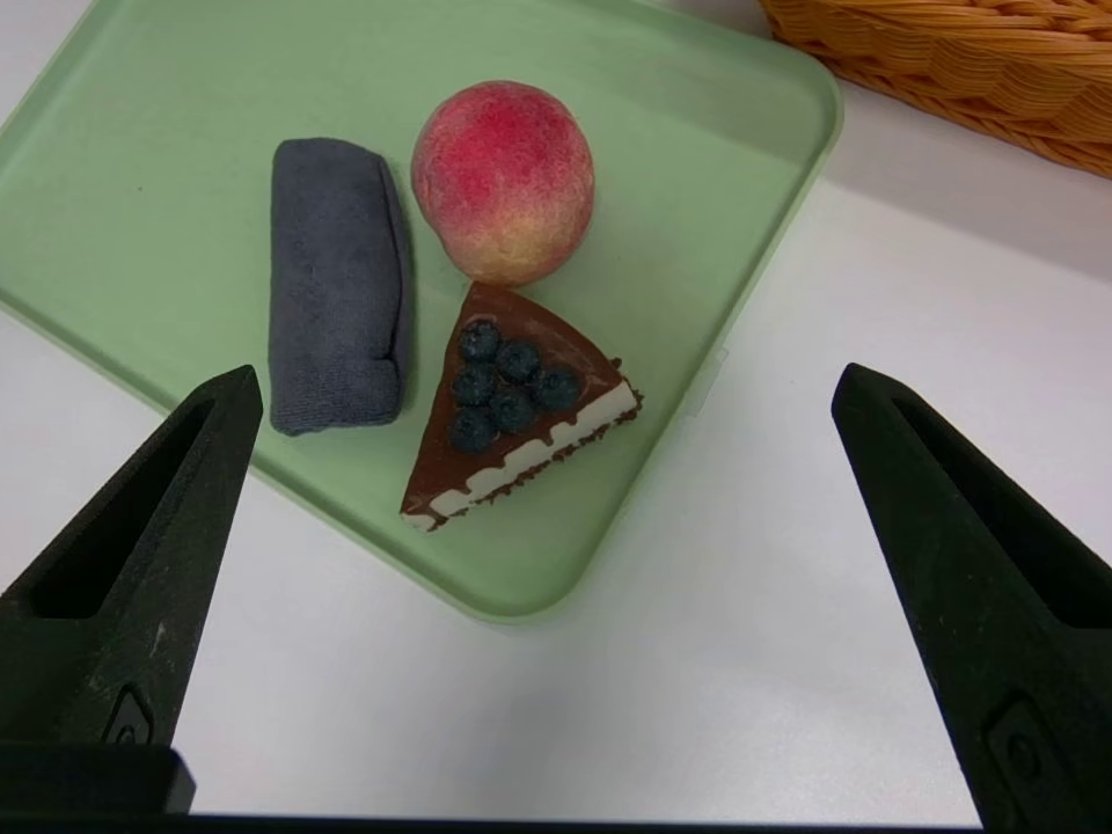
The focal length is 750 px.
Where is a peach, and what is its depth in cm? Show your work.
Position in the image: (502, 158)
Edge pixels: (454, 95), (559, 265)
Size in pixels = √((559 - 454)² + (265 - 95)²) = 200 px
True size ≈ 7.4 cm
Distance from the camera = focal length · true size / size in pixels = 750 · 7.4 / 200 = 27.8 cm
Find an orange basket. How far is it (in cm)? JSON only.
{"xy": [1073, 77], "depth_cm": 23.3}
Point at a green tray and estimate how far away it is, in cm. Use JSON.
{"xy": [105, 218], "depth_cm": 37.9}
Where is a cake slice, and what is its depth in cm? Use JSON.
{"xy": [533, 395], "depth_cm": 26.2}
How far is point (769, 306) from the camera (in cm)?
30.1
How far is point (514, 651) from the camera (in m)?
0.287
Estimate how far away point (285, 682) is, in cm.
30.2
